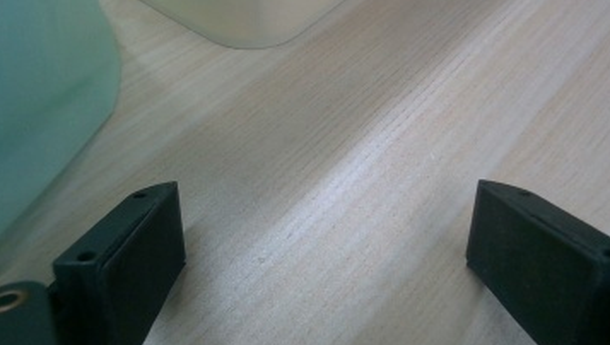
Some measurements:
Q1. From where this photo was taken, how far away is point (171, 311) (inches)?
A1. 3.8 in

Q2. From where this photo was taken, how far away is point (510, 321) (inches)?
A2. 3.9 in

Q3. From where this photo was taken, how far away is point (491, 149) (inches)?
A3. 4.9 in

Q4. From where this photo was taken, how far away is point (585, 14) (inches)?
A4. 6.4 in

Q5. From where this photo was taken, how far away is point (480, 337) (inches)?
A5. 3.8 in

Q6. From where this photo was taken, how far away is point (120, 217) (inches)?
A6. 2.8 in

